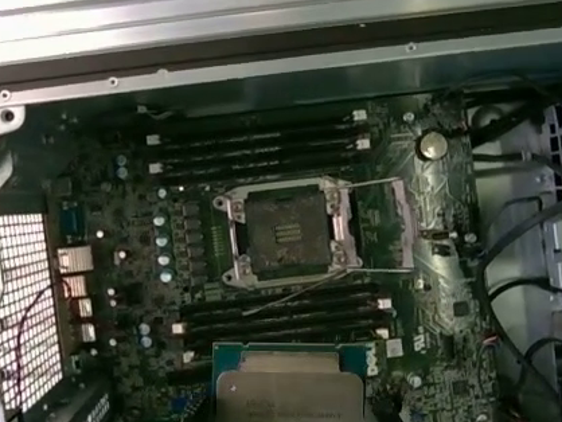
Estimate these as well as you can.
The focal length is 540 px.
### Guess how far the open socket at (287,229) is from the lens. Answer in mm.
That's 393 millimetres.

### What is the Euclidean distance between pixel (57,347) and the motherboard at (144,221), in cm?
Roughly 10.5 centimetres in a straight line.

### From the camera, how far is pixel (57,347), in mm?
The camera is 345 millimetres from pixel (57,347).

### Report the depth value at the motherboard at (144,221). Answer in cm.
38.9 centimetres.

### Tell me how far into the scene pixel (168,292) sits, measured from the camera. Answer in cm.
That's 39.0 centimetres.

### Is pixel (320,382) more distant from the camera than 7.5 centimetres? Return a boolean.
True

